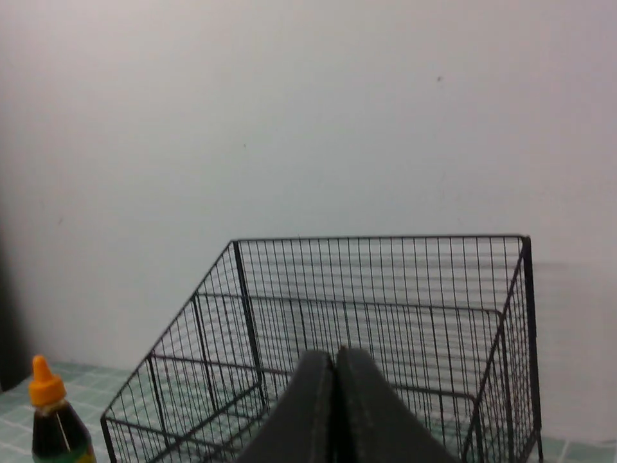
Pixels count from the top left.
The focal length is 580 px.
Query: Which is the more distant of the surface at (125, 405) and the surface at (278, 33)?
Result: the surface at (125, 405)
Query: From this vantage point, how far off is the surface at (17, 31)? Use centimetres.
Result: roughly 87.8 cm
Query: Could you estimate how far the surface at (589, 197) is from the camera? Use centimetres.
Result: roughly 53.9 cm
